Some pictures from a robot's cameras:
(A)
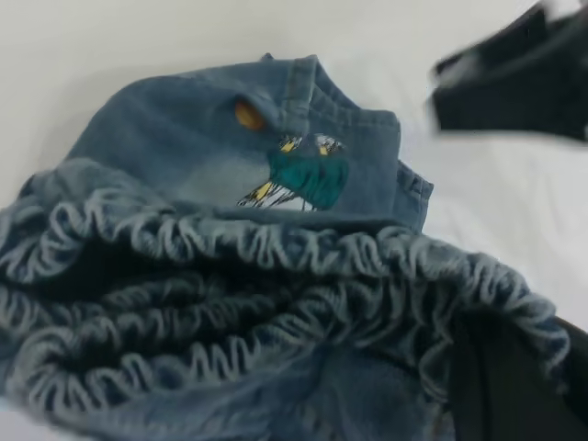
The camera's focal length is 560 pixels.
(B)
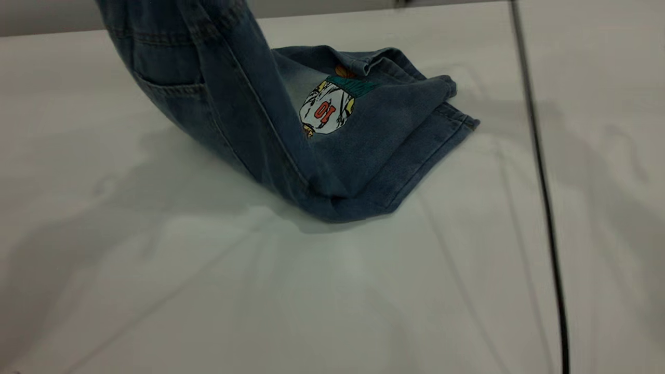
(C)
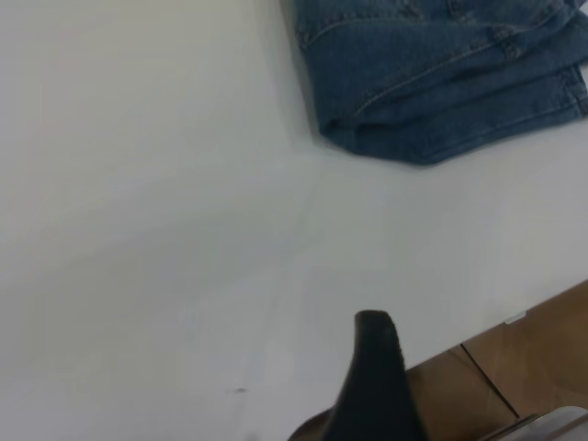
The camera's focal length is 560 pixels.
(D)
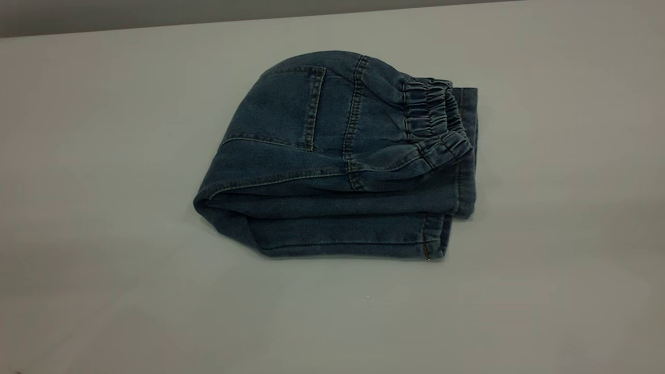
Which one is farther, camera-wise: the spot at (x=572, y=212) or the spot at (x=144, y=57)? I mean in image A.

The spot at (x=572, y=212).

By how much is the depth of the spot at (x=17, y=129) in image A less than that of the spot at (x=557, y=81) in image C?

13cm.

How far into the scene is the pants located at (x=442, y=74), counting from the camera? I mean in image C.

45cm.

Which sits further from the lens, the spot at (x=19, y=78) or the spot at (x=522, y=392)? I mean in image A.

The spot at (x=19, y=78).

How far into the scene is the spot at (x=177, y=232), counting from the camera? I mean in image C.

42cm.

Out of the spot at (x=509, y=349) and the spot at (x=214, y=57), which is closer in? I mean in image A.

The spot at (x=509, y=349).

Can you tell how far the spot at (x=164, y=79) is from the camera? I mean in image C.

47cm.

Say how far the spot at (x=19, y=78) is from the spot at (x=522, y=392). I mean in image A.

38cm.

